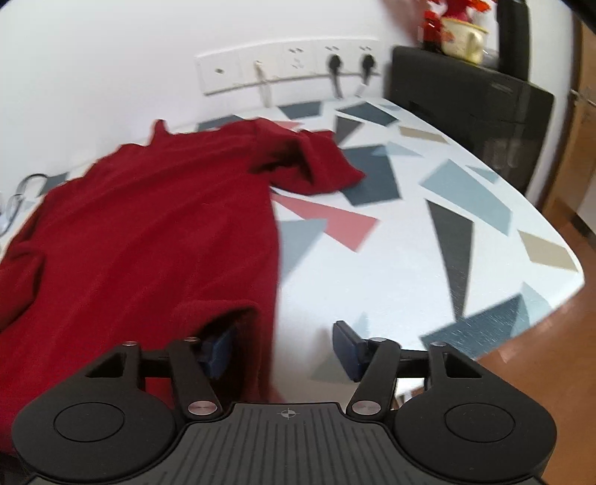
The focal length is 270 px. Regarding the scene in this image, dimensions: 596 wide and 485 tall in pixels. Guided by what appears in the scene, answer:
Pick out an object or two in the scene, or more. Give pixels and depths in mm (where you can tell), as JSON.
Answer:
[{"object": "shirt", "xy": [148, 231], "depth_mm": 276}, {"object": "black cabinet", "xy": [465, 104], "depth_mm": 357}, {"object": "mug", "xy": [462, 33]}]

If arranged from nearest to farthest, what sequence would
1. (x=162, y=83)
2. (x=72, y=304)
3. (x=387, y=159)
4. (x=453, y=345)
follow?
(x=453, y=345), (x=72, y=304), (x=387, y=159), (x=162, y=83)

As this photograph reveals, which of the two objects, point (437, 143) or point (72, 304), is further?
point (437, 143)

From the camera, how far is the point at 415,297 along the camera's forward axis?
0.669 feet

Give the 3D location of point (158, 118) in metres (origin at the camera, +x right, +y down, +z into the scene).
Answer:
(-0.287, -0.323, 0.530)

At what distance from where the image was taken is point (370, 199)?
0.971 ft

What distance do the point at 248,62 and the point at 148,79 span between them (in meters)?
0.223

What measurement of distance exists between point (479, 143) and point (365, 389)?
52.1 cm

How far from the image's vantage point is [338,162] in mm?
308

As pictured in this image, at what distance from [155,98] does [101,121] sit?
0.141 meters

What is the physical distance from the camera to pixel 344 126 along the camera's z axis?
45.1cm

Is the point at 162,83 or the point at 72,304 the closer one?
the point at 72,304

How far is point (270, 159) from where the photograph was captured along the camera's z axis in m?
0.324

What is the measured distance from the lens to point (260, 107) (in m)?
0.579

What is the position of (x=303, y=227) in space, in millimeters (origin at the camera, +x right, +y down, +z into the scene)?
(19, -33, 275)

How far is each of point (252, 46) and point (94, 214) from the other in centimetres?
46.7

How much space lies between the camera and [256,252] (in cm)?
24.9

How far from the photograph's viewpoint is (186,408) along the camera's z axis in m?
0.056
